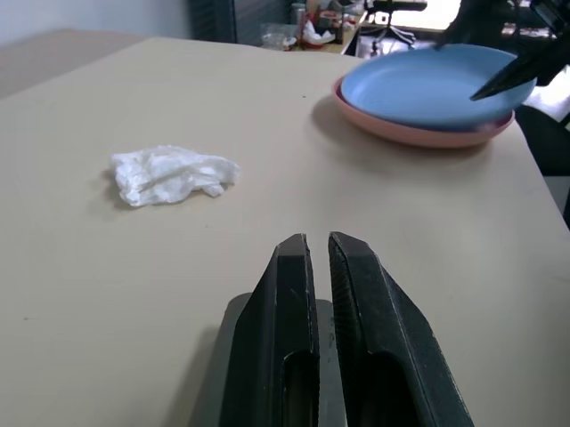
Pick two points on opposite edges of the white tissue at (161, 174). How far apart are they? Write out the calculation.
Physical size ≈ 9.5 cm
Edge pixels: (117, 181), (235, 164)
Size in the image = √((235 − 117)² + (181 − 164)²) = 119 px
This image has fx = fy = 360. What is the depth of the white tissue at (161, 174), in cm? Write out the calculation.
Depth = focal length × physical size ÷ size in the image = 360 × 9.5 ÷ 119 = 28.7 cm
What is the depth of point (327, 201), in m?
0.276
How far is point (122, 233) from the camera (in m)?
0.242
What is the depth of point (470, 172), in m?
0.312
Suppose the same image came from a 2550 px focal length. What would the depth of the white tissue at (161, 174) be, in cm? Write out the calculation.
Depth = focal length × physical size ÷ size in the image = 2550 × 9.5 ÷ 119 = 203.6 cm
